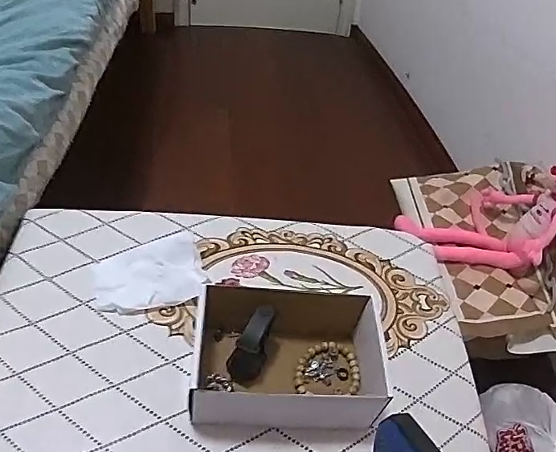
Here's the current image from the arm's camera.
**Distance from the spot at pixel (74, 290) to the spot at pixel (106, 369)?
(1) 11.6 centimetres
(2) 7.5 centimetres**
1

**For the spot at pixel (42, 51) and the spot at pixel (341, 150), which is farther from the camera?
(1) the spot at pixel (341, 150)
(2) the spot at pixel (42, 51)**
1

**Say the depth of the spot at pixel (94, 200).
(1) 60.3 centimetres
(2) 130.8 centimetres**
2

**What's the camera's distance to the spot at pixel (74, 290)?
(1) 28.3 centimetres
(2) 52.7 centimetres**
2

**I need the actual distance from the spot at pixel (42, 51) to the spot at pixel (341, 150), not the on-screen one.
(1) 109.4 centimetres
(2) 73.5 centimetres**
1

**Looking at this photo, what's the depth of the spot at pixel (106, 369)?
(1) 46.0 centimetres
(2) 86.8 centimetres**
1

